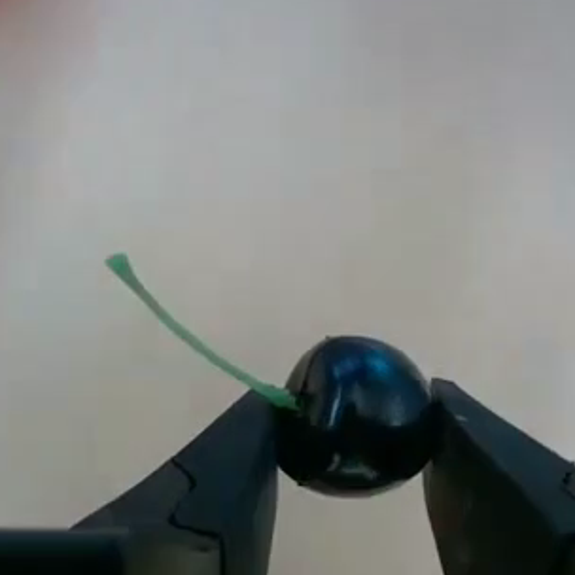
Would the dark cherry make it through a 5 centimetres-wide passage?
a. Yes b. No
a

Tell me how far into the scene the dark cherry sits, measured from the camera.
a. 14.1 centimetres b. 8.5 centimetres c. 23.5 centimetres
b

